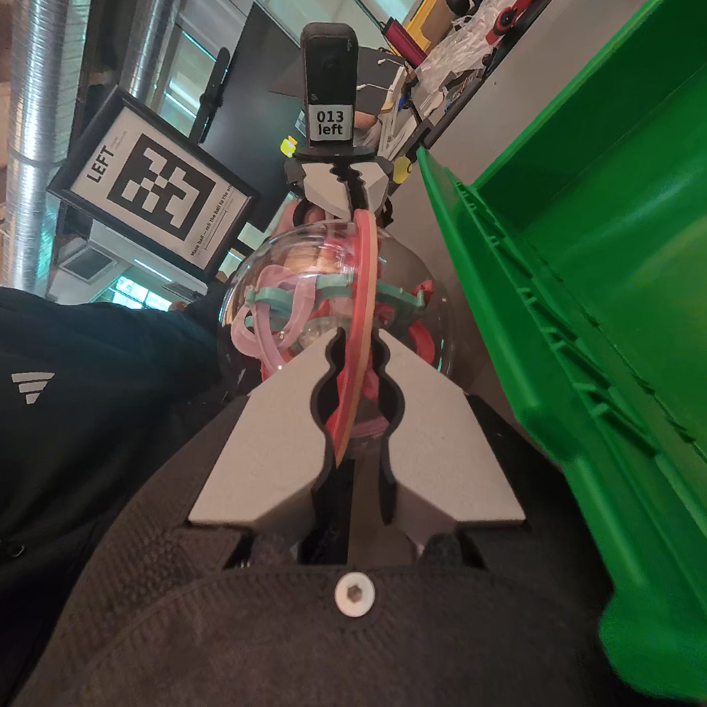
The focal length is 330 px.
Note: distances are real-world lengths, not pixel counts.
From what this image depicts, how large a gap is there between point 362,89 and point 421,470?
1106 mm

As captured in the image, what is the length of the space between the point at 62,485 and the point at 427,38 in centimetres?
178.7

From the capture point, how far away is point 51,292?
15.015ft

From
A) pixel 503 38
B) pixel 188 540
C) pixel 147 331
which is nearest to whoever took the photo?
pixel 188 540

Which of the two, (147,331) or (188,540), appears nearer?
(188,540)

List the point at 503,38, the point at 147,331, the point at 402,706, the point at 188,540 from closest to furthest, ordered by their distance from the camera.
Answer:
1. the point at 402,706
2. the point at 188,540
3. the point at 147,331
4. the point at 503,38

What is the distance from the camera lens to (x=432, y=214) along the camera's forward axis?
448 mm

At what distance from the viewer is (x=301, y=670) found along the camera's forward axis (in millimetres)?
41

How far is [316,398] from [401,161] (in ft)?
2.491

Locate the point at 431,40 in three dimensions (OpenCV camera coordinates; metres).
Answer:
(0.307, -1.218, 1.343)

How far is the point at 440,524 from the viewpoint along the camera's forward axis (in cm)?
6.4

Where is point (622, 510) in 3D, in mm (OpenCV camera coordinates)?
(42, 25, 51)

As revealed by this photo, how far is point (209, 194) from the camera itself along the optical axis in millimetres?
748

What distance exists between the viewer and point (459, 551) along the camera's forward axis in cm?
5.7

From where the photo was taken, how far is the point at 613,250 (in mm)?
185

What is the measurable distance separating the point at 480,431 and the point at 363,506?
19.1cm

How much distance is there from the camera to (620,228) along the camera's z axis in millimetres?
188

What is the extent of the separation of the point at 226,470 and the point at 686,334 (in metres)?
0.178

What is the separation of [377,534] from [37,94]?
4.135 metres

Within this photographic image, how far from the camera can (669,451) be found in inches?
3.81

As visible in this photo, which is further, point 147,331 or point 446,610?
point 147,331

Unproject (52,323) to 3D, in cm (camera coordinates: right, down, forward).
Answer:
(-29.8, -2.9, 33.9)
